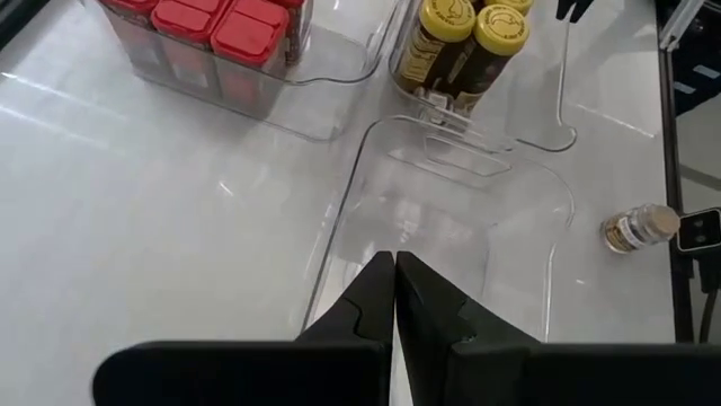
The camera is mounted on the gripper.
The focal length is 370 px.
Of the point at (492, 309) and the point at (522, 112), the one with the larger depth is the point at (522, 112).
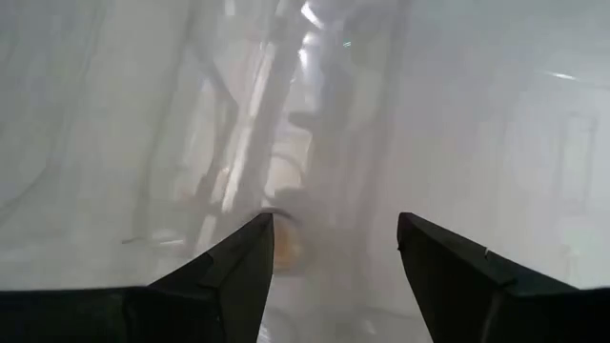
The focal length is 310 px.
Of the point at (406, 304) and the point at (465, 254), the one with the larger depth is the point at (406, 304).
